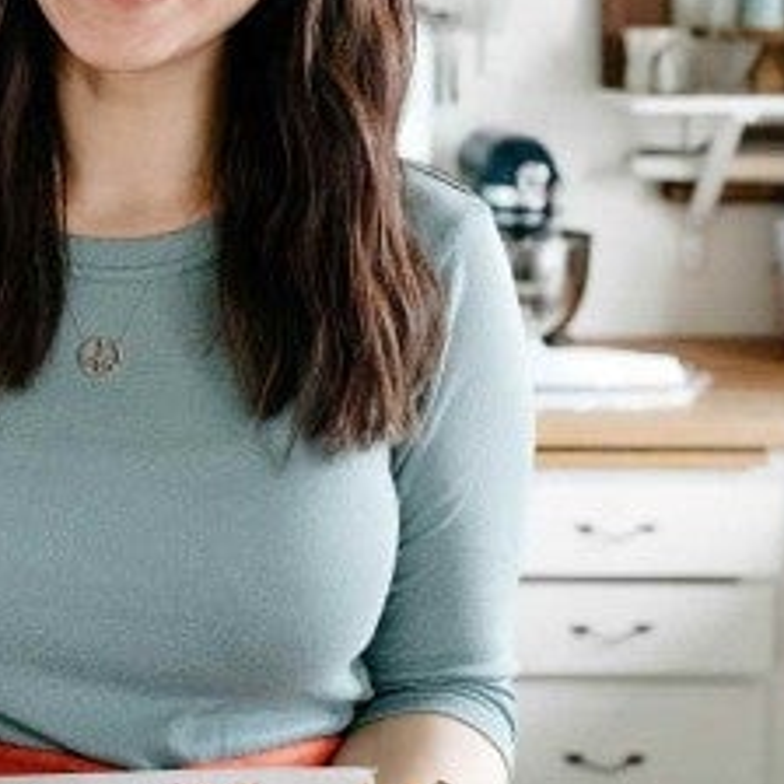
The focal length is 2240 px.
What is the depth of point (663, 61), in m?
3.36
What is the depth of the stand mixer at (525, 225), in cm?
327.0
